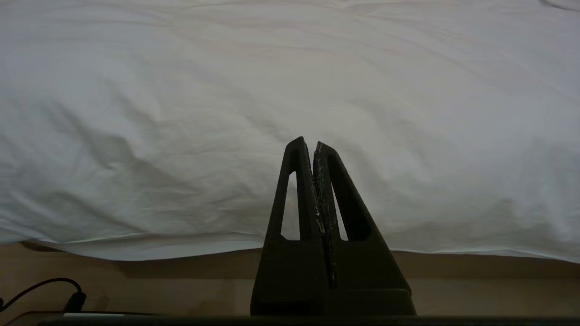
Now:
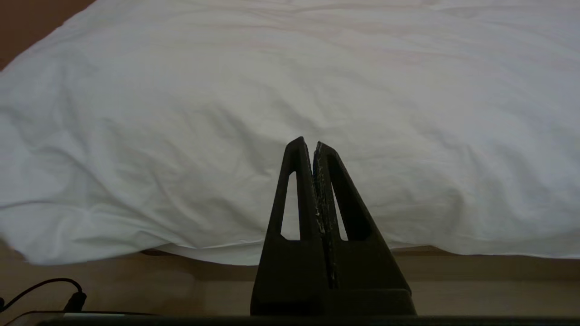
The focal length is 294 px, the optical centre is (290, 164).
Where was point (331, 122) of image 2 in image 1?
[168, 116]
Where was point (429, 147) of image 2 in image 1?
[262, 142]
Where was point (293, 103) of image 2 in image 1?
[133, 98]
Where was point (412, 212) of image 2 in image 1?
[257, 207]
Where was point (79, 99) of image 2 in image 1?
out of view
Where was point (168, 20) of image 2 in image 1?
[39, 16]
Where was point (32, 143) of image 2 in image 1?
out of view
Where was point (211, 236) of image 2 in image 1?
[70, 231]
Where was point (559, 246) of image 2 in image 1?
[423, 241]
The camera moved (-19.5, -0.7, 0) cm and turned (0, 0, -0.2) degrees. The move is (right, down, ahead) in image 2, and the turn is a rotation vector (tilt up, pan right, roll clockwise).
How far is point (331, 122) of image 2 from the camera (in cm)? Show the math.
Match in image 1: (168, 116)
Lens distortion: small
Without the rotation = (168, 116) rotated by (0, 0, 0.2) degrees = (168, 116)
Parallax in x = 168 - 331 = -163 px
Pixels from centre = 168 - 290 = -122 px
Depth = (focal length * move right - pixels from centre * move ahead) / parallax = (294 * (-19.5) - (-122) * 0) / (-163) = (-5733 - 0) / (-163) = -5733 / (-163) = 35.2 cm
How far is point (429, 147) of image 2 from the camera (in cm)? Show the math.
Match in image 1: (262, 142)
Lens distortion: small
Without the rotation = (262, 142) rotated by (0, 0, 0.2) degrees = (262, 142)
Parallax in x = 262 - 429 = -167 px
Pixels from centre = 262 - 290 = -28 px
Depth = (focal length * move right - pixels from centre * move ahead) / parallax = (294 * (-19.5) - (-28) * 0) / (-167) = (-5733 - 0) / (-167) = -5733 / (-167) = 34.3 cm
